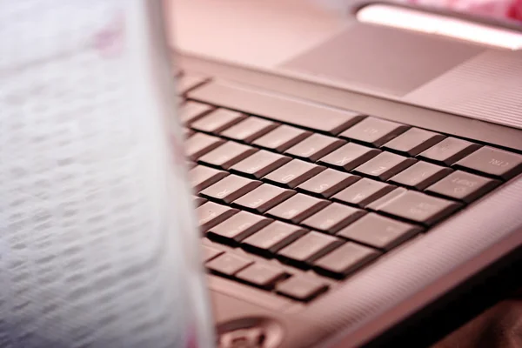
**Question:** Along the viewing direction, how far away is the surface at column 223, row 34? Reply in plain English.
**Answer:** The z-distance from the camera to the surface at column 223, row 34 is 65.6 cm.

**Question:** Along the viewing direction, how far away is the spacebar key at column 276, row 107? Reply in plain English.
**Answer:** The z-distance from the camera to the spacebar key at column 276, row 107 is 58.6 cm.

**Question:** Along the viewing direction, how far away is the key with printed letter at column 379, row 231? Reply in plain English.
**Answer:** The z-distance from the camera to the key with printed letter at column 379, row 231 is 49.9 cm.

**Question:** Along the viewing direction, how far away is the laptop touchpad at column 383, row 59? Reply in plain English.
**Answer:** The z-distance from the camera to the laptop touchpad at column 383, row 59 is 61.7 cm.

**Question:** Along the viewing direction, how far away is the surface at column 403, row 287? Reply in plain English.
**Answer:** The z-distance from the camera to the surface at column 403, row 287 is 47.0 cm.

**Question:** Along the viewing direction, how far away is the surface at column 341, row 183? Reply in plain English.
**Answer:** The z-distance from the camera to the surface at column 341, row 183 is 53.1 cm.

